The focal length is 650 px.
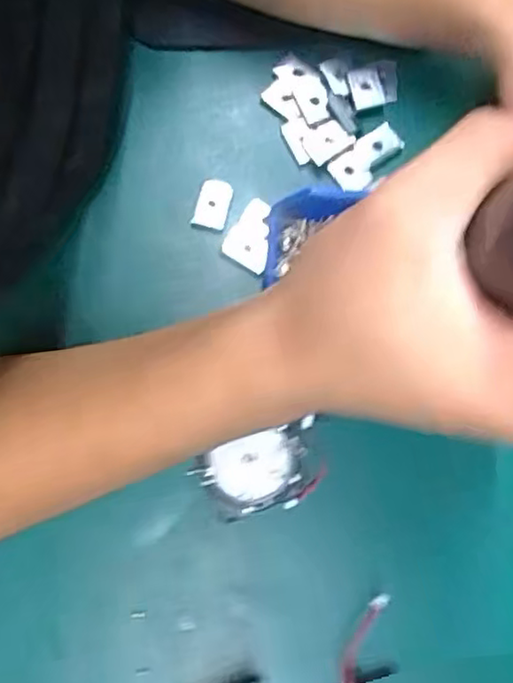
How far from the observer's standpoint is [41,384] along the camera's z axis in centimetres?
25.0

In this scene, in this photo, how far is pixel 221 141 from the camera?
0.405m

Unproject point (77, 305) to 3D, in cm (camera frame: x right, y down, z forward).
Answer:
(-10.5, -2.2, 37.5)

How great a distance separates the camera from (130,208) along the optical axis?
1.284ft

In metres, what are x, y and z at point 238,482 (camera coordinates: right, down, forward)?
(-0.009, 0.069, 0.329)

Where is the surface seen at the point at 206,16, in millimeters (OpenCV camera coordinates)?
(-32, -214, 410)

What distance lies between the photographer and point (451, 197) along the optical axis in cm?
17.4

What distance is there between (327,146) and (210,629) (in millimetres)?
278

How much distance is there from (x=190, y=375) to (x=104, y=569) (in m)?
0.170

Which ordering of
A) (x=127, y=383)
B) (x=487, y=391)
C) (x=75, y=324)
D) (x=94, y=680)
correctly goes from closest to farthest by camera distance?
(x=487, y=391) → (x=127, y=383) → (x=94, y=680) → (x=75, y=324)

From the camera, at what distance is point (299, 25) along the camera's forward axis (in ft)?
1.356

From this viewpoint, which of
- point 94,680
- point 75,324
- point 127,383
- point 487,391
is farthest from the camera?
point 75,324

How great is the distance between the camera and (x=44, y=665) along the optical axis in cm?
33.0

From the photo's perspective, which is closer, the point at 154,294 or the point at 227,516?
the point at 227,516

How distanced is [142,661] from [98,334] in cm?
17.1

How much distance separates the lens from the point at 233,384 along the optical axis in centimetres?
21.5

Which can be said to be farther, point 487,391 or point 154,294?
point 154,294

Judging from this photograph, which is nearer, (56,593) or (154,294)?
(56,593)

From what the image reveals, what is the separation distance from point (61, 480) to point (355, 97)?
0.295 m

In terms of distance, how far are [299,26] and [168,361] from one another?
0.286 metres

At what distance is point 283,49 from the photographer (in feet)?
1.355

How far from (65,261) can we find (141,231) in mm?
49

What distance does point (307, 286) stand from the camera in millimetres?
201
